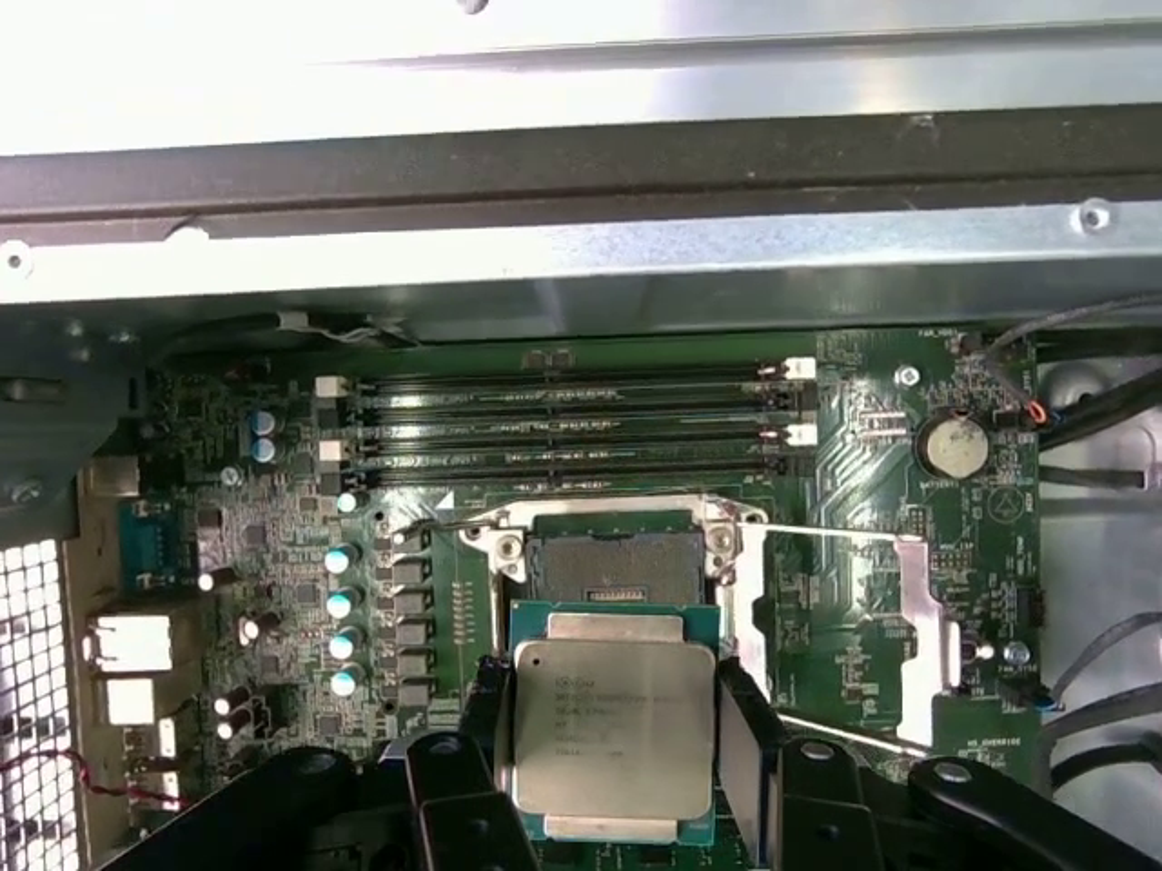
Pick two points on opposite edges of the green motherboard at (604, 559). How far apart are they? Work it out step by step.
Physical size ~ 30.7 cm
Edge pixels: (128, 567), (1037, 552)
Size in pixels = sqrt((1037 - 128)**2 + (567 - 552)**2) = 909 px
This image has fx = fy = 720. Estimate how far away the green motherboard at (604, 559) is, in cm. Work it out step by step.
Distance from the camera = focal length * physical size / size in pixels = 720 * 30.7 / 909 = 24.3 cm
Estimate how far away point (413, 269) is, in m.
0.092
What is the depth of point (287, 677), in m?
0.249
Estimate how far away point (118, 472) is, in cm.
22.2
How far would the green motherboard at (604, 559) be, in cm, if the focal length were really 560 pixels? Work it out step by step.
Distance from the camera = focal length * physical size / size in pixels = 560 * 30.7 / 909 = 18.9 cm
